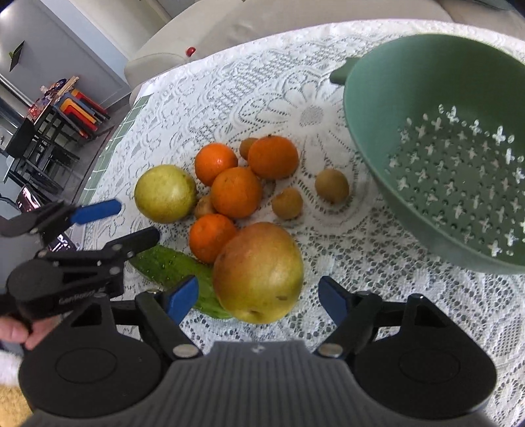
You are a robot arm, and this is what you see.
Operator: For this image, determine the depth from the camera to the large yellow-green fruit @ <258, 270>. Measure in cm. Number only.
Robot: 13
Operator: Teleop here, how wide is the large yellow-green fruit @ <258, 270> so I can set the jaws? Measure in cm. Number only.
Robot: 6
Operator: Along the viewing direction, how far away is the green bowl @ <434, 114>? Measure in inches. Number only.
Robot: 7
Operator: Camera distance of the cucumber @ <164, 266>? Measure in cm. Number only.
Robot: 20
